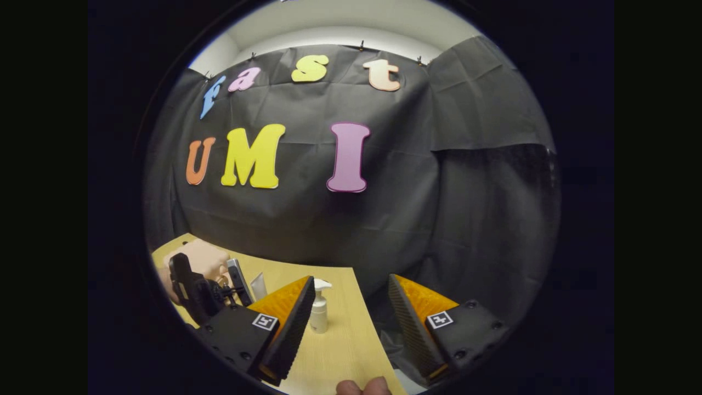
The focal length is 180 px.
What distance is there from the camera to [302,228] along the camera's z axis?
0.77 metres

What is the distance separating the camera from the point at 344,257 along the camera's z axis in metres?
0.81

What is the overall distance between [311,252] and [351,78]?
38.66 inches

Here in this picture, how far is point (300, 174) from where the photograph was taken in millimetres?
722

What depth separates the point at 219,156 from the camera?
0.64 meters

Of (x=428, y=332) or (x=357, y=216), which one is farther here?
(x=357, y=216)

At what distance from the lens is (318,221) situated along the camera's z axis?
0.77 meters

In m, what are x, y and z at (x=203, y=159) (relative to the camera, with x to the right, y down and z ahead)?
(-0.728, -0.306, 0.627)

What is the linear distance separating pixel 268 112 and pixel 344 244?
794 millimetres

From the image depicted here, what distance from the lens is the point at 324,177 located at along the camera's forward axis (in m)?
0.73

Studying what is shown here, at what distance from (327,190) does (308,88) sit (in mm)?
581

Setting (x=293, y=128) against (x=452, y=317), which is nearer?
(x=452, y=317)

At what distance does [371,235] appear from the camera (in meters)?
0.80

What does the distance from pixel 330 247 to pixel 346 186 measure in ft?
1.03

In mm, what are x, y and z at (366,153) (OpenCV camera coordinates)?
(72, -296, 730)

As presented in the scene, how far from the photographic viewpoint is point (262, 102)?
2.072 feet

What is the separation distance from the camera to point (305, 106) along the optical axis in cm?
66.2

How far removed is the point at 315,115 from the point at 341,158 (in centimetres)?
26.2

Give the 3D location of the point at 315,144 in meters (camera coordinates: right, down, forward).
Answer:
(-0.146, -0.340, 0.706)

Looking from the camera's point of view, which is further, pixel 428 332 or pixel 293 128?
pixel 293 128

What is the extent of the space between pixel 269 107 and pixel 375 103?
1.656 ft
